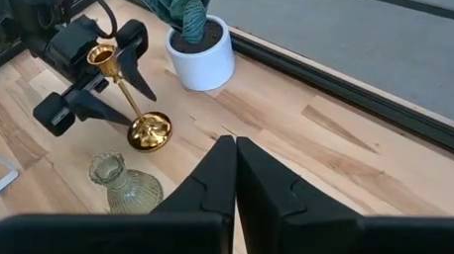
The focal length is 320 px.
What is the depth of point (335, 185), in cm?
36.7
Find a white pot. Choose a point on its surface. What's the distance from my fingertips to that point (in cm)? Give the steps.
Where the fingertips would meet: pixel (236, 149), depth ≈ 10.9 cm
White pot: pixel (205, 68), depth ≈ 46.7 cm
Ahead = object depth − fingertip depth = 46.7 − 10.9 = 35.8 cm
Right of the fingertips ≈ -0.9 cm
Down from the fingertips ≈ -5.6 cm
Distance = √(ahead² + right² + down²) = √(35.8² + (-0.9)² + (-5.6)²) = 36.2 cm
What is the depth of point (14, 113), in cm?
56.2
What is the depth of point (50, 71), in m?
0.619
